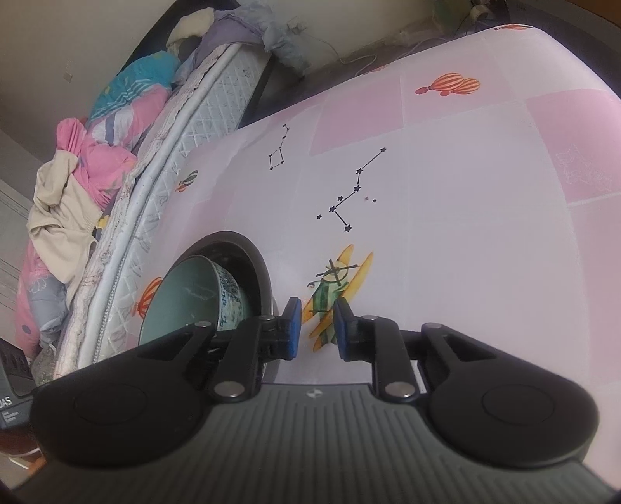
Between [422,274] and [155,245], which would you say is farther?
[155,245]

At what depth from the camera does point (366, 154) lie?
0.757 feet

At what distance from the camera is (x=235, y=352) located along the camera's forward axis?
0.233ft

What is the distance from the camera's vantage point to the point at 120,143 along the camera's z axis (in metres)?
0.85

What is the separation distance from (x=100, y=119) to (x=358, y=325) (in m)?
1.24

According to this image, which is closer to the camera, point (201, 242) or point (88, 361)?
point (201, 242)

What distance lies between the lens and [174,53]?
45.89 inches

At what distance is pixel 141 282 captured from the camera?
1.237 ft

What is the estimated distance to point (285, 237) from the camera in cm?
24.2

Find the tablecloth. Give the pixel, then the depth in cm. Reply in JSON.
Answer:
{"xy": [466, 252], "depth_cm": 14.6}

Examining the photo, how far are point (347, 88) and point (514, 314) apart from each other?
0.958 feet

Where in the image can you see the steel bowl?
(248,248)

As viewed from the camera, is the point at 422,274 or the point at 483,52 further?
the point at 483,52

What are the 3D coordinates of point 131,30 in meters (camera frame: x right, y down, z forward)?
(-1.168, -1.319, 1.206)

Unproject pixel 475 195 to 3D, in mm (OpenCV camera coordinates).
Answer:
(99, -25, 157)

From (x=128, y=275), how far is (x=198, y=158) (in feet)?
1.19

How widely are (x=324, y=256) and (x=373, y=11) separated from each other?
5.010 feet

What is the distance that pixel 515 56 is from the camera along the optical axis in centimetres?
17.8

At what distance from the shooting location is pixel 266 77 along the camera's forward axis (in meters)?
1.24
